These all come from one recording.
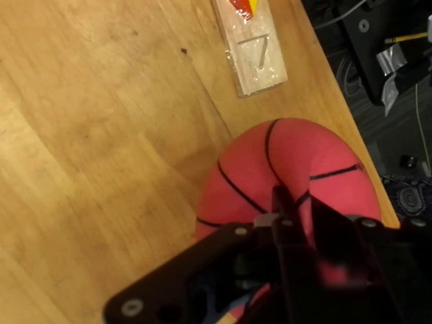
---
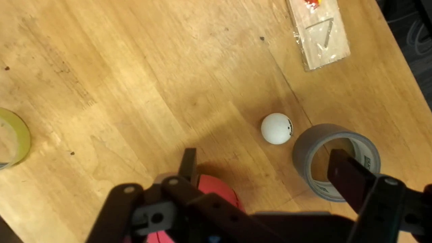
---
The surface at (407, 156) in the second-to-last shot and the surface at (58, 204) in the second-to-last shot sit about 160.0 centimetres from each other.
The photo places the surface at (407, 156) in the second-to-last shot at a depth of 151.3 centimetres.
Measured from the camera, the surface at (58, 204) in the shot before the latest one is 30.5 centimetres away.
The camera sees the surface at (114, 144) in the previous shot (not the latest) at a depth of 31.4 centimetres.
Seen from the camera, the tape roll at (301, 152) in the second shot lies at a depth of 31.0 centimetres.
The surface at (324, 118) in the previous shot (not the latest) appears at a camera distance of 37.5 centimetres.
